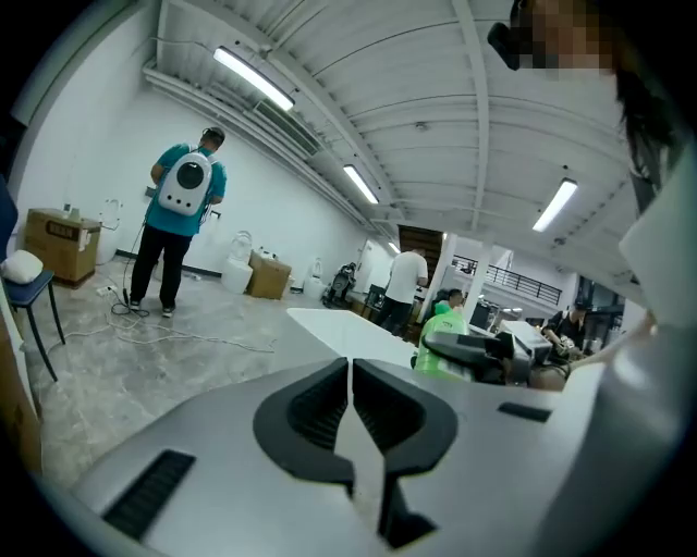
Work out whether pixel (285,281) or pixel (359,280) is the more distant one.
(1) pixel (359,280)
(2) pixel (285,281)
1
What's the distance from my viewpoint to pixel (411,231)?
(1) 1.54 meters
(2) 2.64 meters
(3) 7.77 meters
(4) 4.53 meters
4
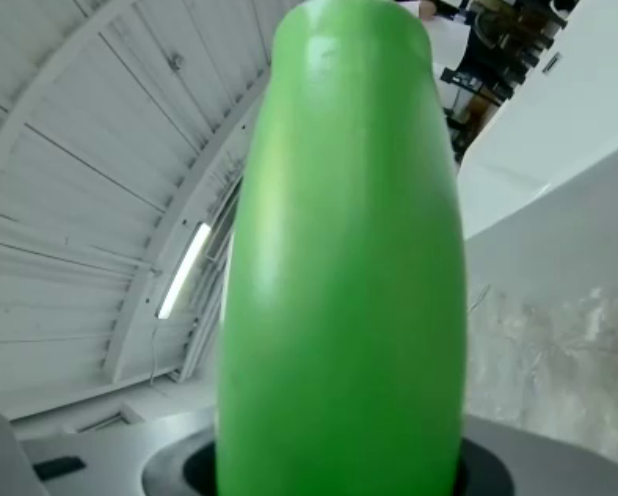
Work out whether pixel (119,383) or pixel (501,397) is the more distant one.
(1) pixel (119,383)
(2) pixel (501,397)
1
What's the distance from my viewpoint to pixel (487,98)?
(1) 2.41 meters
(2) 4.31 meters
1
